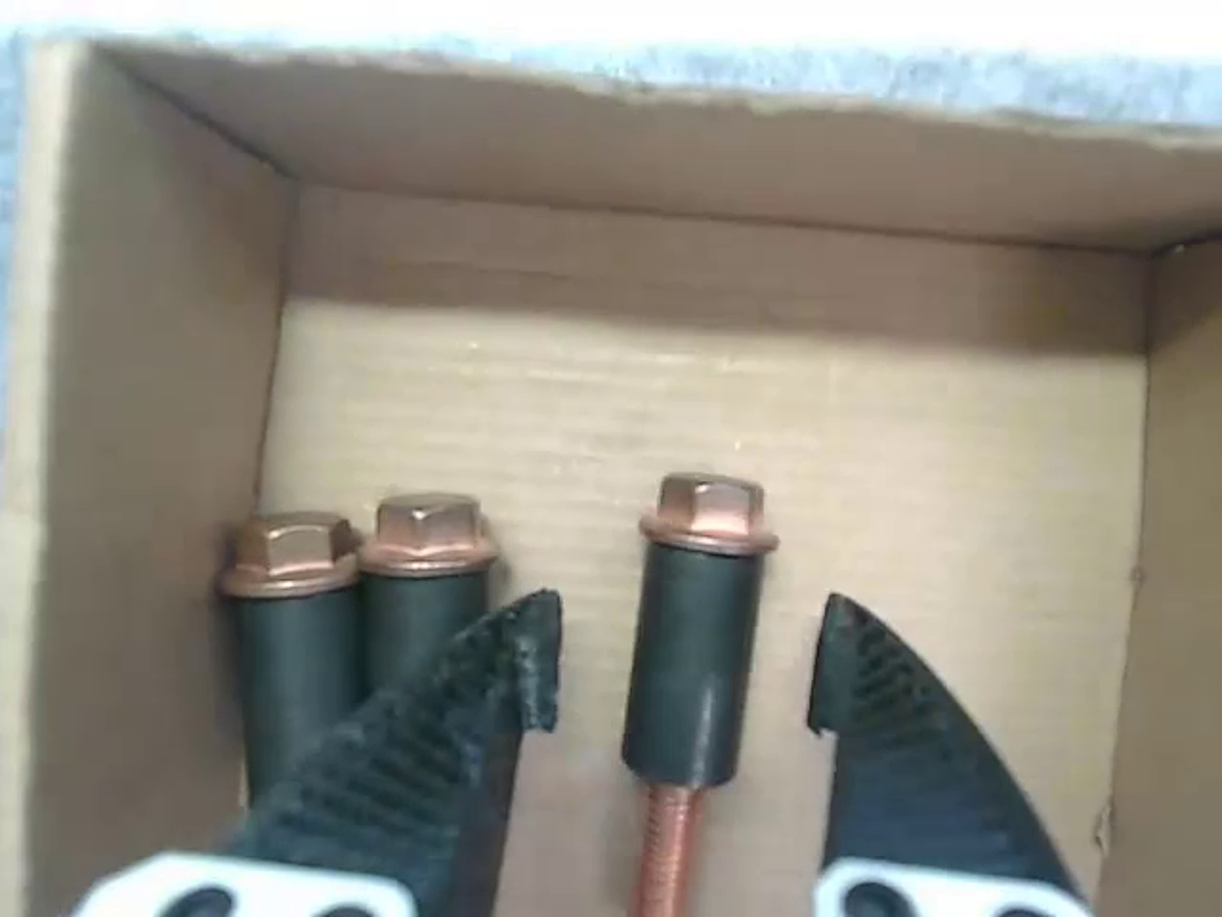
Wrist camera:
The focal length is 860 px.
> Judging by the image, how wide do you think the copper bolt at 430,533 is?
0.016m
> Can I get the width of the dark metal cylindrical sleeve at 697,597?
0.016m
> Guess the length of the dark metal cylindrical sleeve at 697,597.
0.033m
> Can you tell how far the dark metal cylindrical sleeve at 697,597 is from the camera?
0.124m
